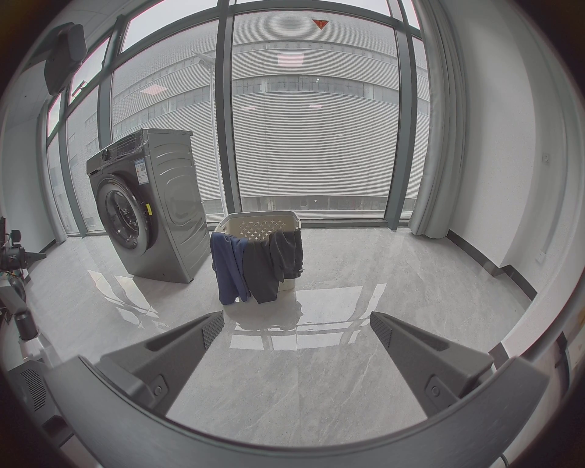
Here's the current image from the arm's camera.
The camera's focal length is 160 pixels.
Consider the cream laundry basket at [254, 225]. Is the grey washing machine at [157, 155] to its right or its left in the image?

Left

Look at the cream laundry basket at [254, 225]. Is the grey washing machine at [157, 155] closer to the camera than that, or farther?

Closer

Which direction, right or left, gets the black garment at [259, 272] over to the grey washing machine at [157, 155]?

Left

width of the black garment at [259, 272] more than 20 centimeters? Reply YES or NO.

NO

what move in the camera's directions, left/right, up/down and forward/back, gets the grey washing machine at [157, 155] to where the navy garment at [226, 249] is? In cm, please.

Right 35.1 centimeters; down 42.0 centimeters; forward 6.8 centimeters

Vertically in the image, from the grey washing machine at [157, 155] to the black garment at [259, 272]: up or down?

Down

